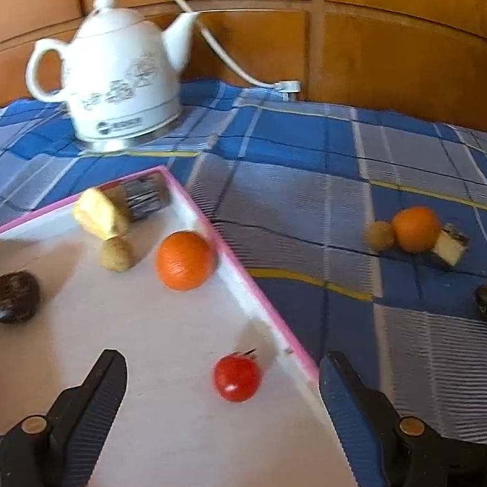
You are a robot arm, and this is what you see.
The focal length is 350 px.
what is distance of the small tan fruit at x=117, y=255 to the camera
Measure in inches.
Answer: 9.6 inches.
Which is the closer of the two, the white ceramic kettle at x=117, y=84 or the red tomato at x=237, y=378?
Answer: The red tomato.
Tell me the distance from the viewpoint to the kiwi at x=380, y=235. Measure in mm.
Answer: 254 millimetres.
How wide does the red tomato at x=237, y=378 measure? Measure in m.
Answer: 0.027 metres.
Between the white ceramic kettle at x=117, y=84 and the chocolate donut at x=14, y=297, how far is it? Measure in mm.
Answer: 265 millimetres.
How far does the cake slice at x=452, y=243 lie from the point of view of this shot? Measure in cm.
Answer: 23.1 centimetres.
